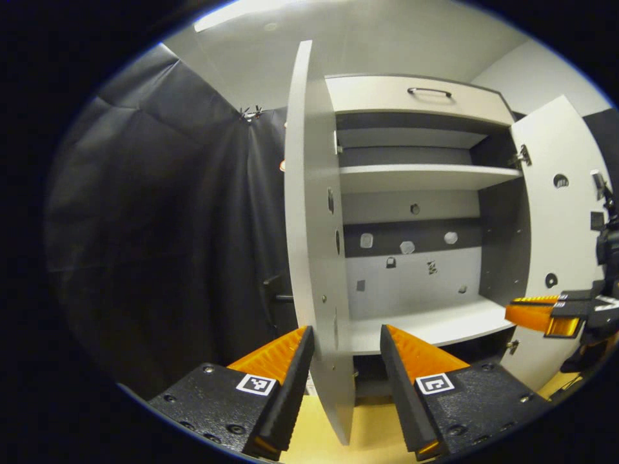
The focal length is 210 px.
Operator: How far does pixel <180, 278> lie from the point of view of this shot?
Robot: It's roughly 682 mm from the lens.
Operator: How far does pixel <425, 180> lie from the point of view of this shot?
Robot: It's roughly 432 mm from the lens.
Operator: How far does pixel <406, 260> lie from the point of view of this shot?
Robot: It's roughly 601 mm from the lens.
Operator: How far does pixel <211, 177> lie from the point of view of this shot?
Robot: It's roughly 816 mm from the lens.
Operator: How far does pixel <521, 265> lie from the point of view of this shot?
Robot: It's roughly 304 mm from the lens.
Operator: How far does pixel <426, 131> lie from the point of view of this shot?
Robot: It's roughly 436 mm from the lens.
